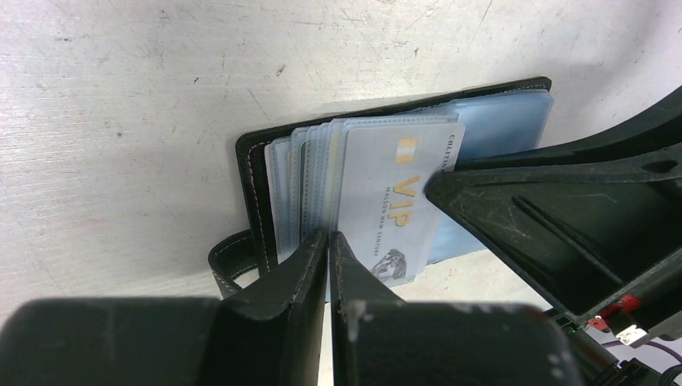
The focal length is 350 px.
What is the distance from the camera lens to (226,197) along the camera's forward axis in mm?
129

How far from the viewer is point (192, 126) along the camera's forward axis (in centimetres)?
11.0

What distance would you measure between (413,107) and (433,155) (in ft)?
0.072

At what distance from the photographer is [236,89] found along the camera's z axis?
0.110m

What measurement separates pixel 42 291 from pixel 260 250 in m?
0.074

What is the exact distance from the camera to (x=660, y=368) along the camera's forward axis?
0.373 metres

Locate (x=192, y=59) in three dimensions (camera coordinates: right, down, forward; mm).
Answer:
(-42, -40, 100)

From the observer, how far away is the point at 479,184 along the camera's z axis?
0.474 ft

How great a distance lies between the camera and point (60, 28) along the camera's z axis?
0.084m

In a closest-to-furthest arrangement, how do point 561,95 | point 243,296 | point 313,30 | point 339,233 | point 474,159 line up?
1. point 243,296
2. point 313,30
3. point 339,233
4. point 474,159
5. point 561,95

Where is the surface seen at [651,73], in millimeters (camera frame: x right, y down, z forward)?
(203, -81, 224)

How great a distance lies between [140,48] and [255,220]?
68mm

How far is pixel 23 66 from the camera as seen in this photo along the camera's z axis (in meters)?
0.084

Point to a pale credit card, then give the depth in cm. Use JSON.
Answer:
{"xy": [386, 184], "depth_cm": 14.7}

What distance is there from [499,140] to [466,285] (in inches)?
5.37

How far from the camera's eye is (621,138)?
0.146 metres

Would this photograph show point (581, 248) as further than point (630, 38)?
No

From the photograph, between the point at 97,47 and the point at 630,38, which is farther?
the point at 630,38
